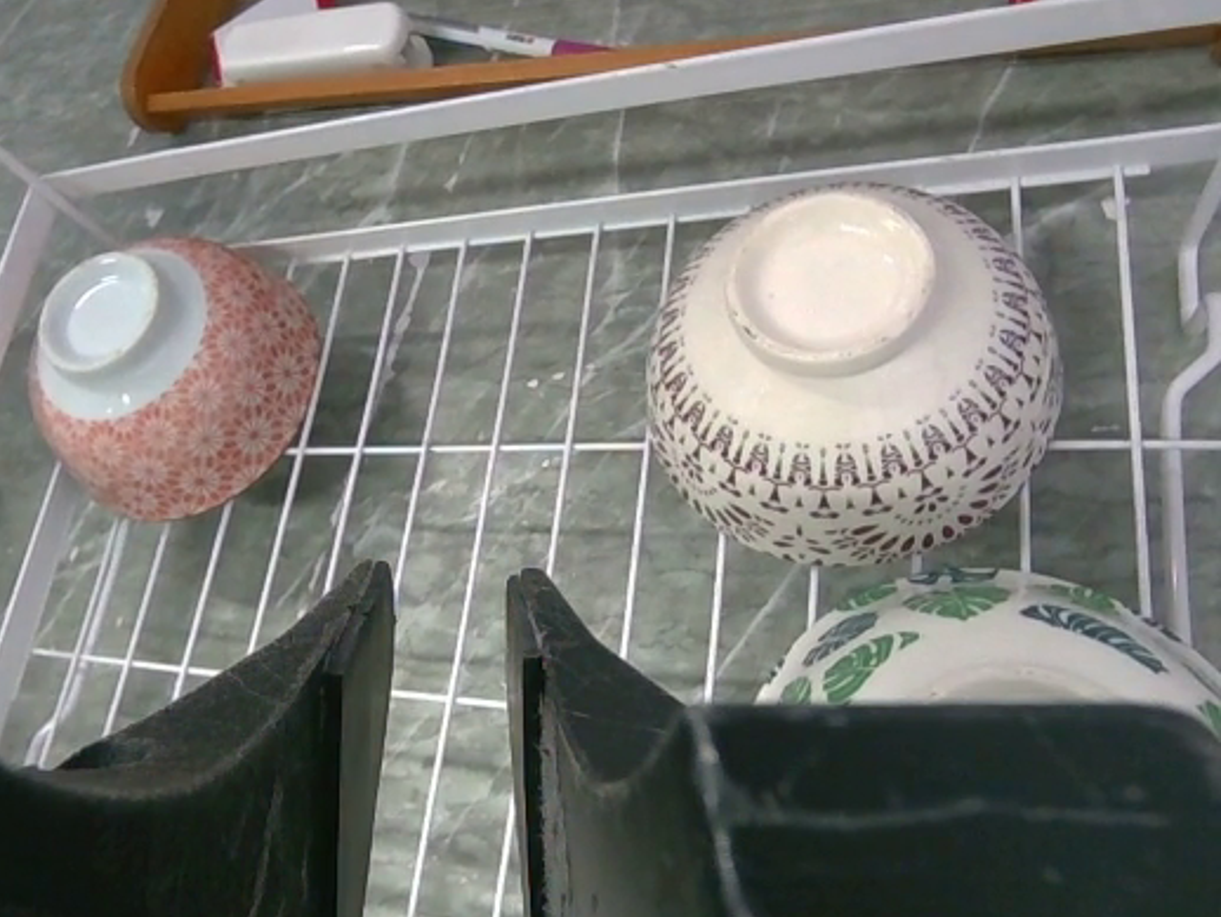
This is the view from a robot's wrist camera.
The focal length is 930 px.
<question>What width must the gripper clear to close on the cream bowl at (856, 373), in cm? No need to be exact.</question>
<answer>10 centimeters.</answer>
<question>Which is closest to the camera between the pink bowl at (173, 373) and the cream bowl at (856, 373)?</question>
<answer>The cream bowl.</answer>
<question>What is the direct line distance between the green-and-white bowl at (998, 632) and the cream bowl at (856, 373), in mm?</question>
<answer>66 millimeters.</answer>
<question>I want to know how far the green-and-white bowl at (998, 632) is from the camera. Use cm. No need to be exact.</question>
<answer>20 centimeters.</answer>
